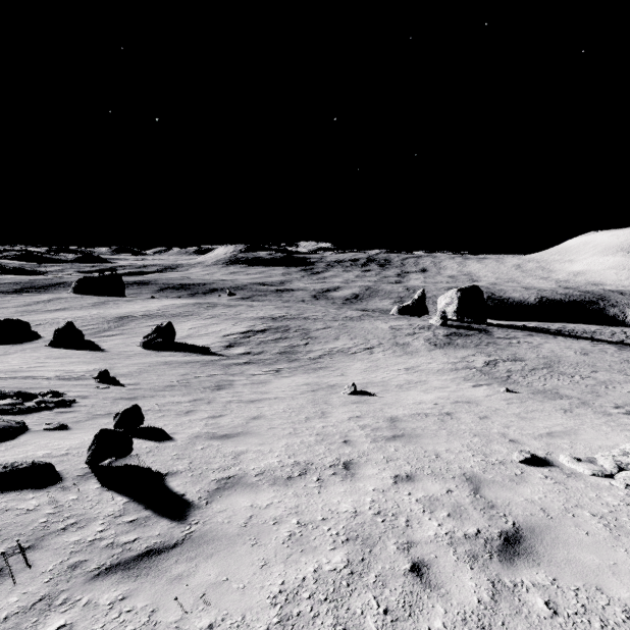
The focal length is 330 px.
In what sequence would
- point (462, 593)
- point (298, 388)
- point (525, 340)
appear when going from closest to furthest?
point (462, 593), point (298, 388), point (525, 340)

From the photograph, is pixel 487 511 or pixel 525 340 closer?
pixel 487 511

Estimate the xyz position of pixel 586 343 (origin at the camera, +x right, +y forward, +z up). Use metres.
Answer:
(30.61, 36.45, -3.32)

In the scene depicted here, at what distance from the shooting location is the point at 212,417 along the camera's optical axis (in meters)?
9.35

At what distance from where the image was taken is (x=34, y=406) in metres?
9.07

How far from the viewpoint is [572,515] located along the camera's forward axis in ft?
14.7

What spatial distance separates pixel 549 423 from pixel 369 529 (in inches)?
325

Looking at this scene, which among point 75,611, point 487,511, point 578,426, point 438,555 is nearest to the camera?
point 75,611

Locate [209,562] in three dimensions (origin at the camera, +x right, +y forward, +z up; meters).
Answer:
(-1.10, 3.36, -2.59)

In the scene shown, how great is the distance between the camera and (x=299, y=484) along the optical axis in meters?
5.25

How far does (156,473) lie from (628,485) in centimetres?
782

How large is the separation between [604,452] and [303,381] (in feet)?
39.1

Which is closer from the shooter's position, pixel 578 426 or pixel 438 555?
pixel 438 555

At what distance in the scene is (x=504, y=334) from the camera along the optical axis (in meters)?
38.0

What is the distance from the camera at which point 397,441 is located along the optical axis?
7678mm

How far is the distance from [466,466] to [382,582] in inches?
152

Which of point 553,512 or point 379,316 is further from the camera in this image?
point 379,316

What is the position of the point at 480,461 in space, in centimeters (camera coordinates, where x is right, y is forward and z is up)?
(335, 652, -298)

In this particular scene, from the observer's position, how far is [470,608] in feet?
9.30

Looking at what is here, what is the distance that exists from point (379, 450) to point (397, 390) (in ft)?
26.9

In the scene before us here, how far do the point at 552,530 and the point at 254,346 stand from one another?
25.6m

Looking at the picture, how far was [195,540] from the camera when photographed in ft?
12.2

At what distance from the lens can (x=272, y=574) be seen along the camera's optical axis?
320cm
